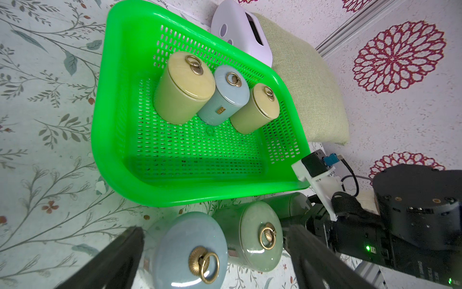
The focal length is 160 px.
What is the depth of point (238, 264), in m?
0.213
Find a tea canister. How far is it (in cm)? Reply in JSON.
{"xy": [185, 89], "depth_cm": 22.2}
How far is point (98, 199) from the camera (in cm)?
20.0
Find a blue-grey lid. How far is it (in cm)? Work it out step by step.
Position in the image: (236, 95)
Opposite edges: (217, 67), (246, 103)
Span in pixels = √((246 − 217)² + (103 − 67)²) = 46 px
Actual span ≈ 7.7 cm
Depth = focal length × actual span / span in pixels = 160 × 7.7 / 46 = 26.8 cm
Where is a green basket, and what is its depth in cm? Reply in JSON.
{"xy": [167, 165], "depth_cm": 25.9}
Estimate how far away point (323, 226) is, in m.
0.227
